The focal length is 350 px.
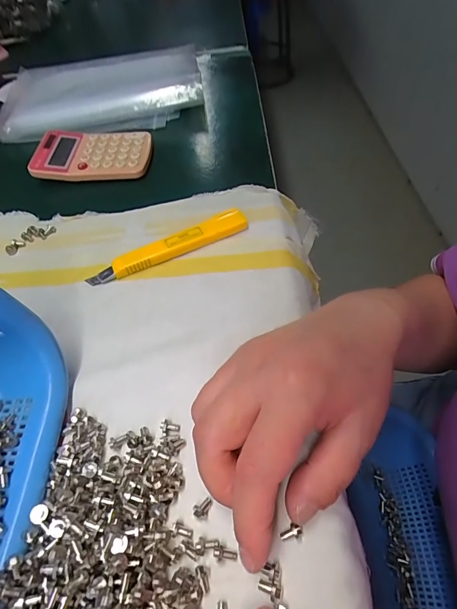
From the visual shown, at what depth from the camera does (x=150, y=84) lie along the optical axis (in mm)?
433

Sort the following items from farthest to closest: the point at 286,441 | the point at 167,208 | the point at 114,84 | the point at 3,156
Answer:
the point at 114,84
the point at 3,156
the point at 167,208
the point at 286,441

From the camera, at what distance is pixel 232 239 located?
11.31 inches

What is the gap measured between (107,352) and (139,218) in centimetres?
13.5

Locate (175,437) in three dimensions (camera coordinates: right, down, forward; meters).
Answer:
(-0.030, 0.076, 0.201)

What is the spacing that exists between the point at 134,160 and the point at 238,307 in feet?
0.684

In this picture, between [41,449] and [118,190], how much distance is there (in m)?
0.262

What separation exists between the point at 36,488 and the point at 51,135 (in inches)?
14.04

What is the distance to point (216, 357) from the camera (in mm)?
226

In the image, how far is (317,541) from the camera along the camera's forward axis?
0.552 feet

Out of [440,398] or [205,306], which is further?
[440,398]

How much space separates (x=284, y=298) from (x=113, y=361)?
0.124 m

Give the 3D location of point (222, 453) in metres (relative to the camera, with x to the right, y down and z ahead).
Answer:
(-0.003, 0.068, 0.160)

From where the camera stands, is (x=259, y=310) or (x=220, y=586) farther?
(x=259, y=310)

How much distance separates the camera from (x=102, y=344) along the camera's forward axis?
23.7 centimetres

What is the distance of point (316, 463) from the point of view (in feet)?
0.553

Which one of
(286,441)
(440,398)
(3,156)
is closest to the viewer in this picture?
(286,441)

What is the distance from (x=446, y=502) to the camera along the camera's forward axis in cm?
22.4

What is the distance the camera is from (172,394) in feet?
0.705

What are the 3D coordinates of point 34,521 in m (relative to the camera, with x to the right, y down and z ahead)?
(-0.097, 0.109, 0.177)

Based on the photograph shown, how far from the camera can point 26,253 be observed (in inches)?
11.97

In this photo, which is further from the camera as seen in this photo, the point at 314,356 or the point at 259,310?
the point at 259,310

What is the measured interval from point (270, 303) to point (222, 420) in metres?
0.106
